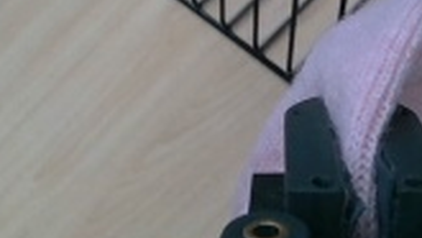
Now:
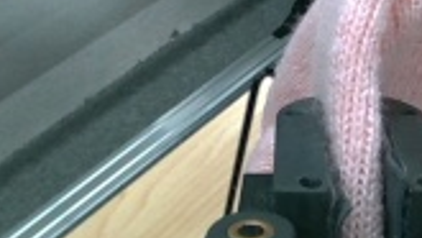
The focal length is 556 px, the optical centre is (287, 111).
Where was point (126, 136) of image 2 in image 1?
out of view
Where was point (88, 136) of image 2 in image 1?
out of view
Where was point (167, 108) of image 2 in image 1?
out of view
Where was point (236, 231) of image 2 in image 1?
on the gripper
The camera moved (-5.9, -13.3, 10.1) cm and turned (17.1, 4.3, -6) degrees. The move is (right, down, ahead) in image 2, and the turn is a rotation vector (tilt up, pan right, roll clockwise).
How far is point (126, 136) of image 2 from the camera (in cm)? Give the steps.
In image 1: out of view, so can't triangulate
Depth by eye ~ 125.7 cm
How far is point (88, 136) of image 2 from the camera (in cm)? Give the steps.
In image 1: out of view, so can't triangulate
Depth by eye ~ 127.5 cm
